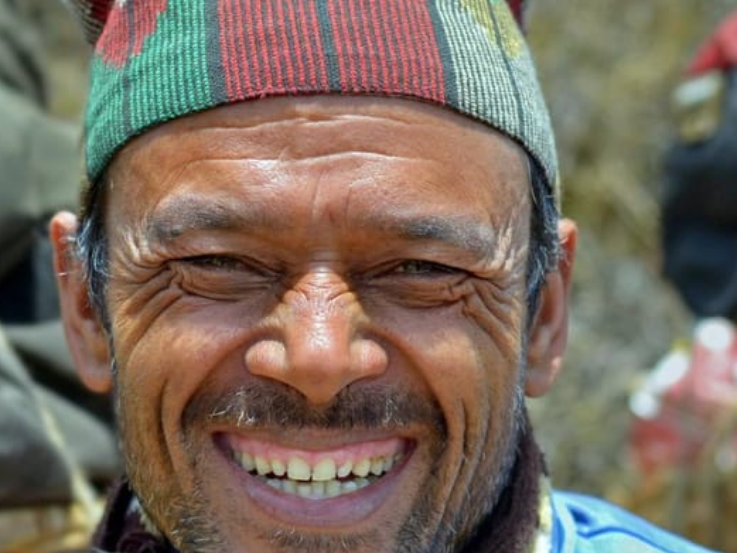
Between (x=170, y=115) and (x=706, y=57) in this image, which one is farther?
(x=706, y=57)

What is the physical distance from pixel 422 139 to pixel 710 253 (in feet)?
6.12

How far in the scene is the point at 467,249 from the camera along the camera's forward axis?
1.61 metres

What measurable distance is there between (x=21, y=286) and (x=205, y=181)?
1015 mm

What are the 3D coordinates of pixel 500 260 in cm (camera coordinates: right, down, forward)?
(14, -2, 166)

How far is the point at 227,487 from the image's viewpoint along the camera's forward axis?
64.1 inches

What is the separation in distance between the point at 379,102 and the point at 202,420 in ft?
1.24

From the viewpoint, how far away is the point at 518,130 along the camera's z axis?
1.67 meters

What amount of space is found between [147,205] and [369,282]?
25 centimetres

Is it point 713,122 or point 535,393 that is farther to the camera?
point 713,122

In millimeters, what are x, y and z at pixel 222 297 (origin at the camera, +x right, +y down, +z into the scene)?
(-152, 22, 1617)

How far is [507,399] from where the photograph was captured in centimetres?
168

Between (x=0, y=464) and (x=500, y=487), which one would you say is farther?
(x=0, y=464)

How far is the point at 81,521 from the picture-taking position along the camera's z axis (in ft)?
7.72

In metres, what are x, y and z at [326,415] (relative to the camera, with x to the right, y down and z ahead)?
(-0.04, 0.14, 1.57)

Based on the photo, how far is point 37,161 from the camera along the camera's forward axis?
252cm

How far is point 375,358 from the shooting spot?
156cm

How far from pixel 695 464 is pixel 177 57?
223 cm

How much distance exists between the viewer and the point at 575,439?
17.9 ft

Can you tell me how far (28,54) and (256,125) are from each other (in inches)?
55.6

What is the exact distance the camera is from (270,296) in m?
1.60

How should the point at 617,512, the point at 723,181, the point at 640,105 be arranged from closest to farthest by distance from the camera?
the point at 617,512
the point at 723,181
the point at 640,105

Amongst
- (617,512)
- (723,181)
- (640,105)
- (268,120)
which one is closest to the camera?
(268,120)
